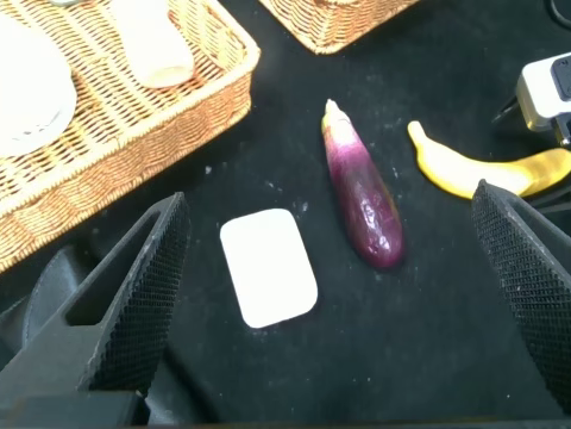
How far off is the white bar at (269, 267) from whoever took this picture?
I'd estimate 29.3 centimetres.
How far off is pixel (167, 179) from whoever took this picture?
I'd estimate 33.0 centimetres.
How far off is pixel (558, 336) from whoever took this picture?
I'd estimate 8.0 centimetres.
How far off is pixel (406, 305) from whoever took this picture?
I'd estimate 32.0 centimetres.
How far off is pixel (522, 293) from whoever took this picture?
I'd estimate 9.4 centimetres.
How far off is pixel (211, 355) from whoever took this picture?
I'd estimate 28.2 centimetres.
